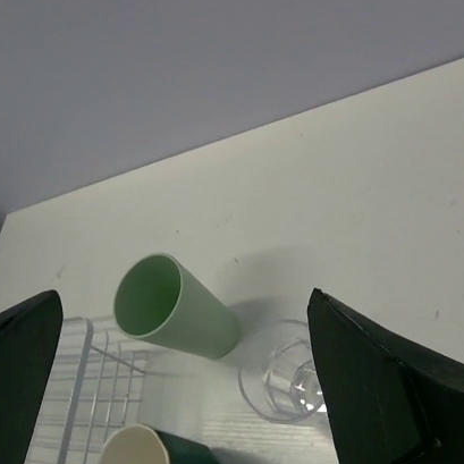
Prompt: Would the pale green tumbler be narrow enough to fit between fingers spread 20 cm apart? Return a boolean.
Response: true

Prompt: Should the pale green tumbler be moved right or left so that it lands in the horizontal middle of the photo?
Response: right

